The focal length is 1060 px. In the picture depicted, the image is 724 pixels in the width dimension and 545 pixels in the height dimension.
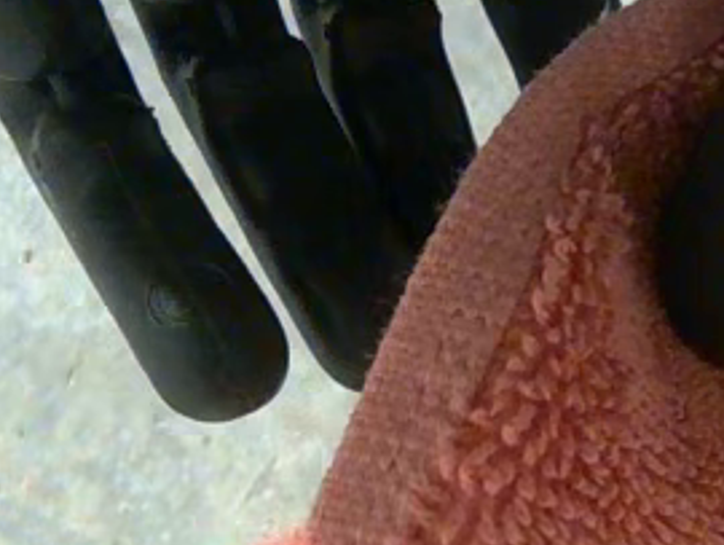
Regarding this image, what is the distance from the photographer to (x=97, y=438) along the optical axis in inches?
23.22

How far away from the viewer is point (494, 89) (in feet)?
2.20

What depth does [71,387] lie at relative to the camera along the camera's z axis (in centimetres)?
59.0

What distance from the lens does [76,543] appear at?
0.58 meters

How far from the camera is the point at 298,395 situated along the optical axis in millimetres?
618

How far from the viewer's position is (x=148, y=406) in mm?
598
